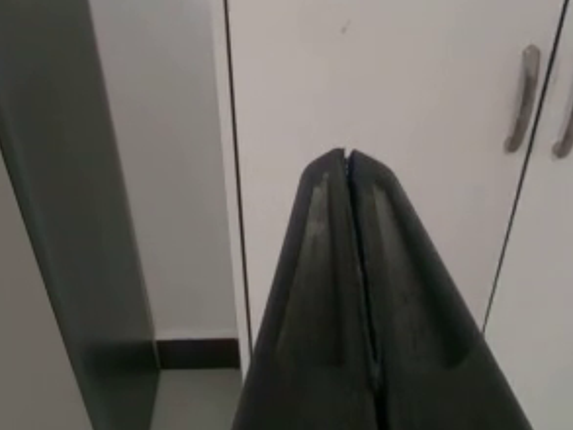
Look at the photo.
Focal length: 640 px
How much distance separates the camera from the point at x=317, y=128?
51.1 centimetres
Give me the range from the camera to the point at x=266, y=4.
44.8 centimetres
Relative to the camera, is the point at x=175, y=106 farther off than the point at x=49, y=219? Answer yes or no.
yes
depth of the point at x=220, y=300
100.5 centimetres
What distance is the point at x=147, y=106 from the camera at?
79.6 centimetres
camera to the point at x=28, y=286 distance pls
60.7 centimetres
